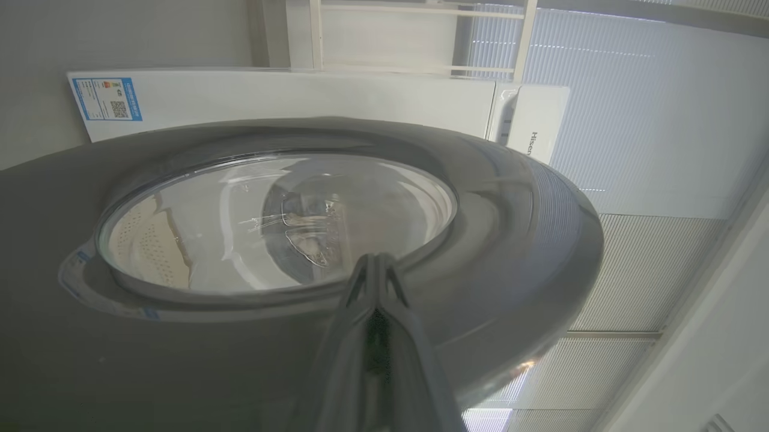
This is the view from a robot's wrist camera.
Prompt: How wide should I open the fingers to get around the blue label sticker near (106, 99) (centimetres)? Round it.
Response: approx. 7 cm

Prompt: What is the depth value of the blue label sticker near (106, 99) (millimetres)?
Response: approx. 467 mm

